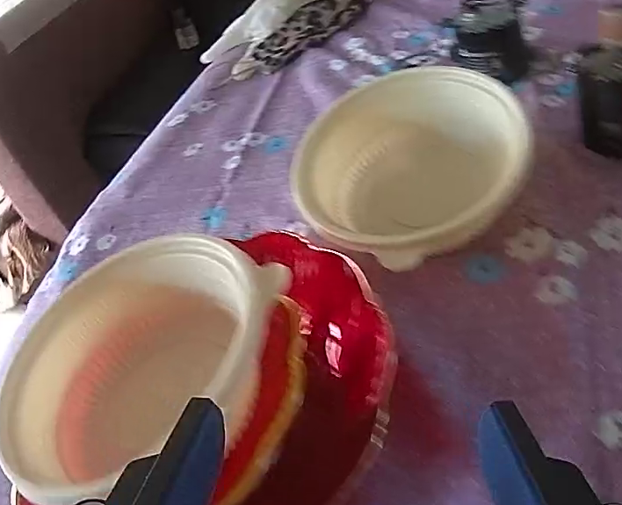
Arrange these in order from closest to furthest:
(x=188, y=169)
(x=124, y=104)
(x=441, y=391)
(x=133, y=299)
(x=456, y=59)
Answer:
1. (x=441, y=391)
2. (x=133, y=299)
3. (x=456, y=59)
4. (x=188, y=169)
5. (x=124, y=104)

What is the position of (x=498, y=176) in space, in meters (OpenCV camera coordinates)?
(0.114, -0.047, 0.315)

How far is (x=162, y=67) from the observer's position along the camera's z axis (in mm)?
1491

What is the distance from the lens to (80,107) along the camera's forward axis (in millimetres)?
1391

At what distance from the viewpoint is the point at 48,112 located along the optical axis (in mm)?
1299

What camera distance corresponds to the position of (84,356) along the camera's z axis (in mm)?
268

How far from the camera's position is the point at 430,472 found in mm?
222

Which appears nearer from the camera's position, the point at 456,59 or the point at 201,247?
the point at 201,247

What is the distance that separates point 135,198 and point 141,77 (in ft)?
3.822

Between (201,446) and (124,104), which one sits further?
(124,104)

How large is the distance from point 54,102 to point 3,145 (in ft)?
0.633

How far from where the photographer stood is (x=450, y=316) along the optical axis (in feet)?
0.906

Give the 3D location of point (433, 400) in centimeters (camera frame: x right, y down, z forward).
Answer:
(5.8, 7.0, 24.6)

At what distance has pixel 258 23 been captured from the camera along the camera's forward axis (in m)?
0.607

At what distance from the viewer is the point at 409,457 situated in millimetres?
231

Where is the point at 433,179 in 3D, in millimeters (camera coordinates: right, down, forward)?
(80, -48, 346)

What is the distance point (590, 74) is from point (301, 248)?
0.201m

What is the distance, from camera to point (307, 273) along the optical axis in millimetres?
277

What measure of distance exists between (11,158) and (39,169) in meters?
0.088

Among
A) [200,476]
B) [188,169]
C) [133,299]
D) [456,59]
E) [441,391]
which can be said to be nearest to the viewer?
[200,476]

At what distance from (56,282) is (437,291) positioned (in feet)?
1.060

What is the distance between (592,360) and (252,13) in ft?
1.899

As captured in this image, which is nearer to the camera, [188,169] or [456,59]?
[456,59]
